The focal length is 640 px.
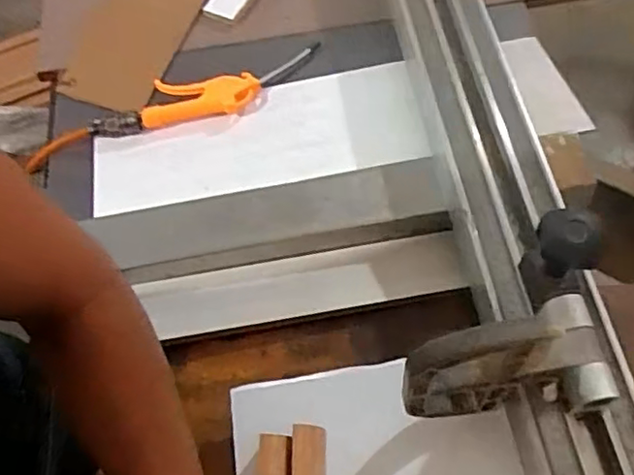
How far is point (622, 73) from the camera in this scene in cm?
177.0

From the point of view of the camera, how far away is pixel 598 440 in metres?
0.462

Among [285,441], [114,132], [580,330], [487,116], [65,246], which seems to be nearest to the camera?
[65,246]

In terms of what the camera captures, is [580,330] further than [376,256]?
No

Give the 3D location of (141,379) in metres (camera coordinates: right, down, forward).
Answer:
(-0.110, 0.089, 0.397)

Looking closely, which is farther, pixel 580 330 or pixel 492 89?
pixel 492 89

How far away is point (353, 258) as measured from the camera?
2.150 ft

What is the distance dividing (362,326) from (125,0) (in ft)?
2.289

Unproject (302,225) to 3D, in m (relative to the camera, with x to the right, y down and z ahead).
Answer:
(-0.014, -0.012, 0.639)

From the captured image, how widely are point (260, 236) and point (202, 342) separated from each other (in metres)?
0.119

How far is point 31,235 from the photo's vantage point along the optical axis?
0.369 metres

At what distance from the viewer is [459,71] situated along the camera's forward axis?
63.0cm

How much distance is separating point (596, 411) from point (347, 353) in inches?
9.01

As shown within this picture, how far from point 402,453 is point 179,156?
404 millimetres

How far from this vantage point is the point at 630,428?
0.457 meters

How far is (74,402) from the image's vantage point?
39.4 cm

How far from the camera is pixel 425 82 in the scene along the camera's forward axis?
73.3cm

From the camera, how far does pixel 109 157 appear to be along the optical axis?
735 millimetres

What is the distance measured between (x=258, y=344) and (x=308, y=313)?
0.058 metres

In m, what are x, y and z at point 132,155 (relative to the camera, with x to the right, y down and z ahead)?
(-0.213, -0.094, 0.733)

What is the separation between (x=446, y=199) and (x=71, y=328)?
1.246 feet

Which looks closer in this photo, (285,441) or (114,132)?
(285,441)

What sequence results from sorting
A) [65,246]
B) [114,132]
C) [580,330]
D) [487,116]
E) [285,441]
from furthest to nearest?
[114,132] > [487,116] > [285,441] > [580,330] > [65,246]
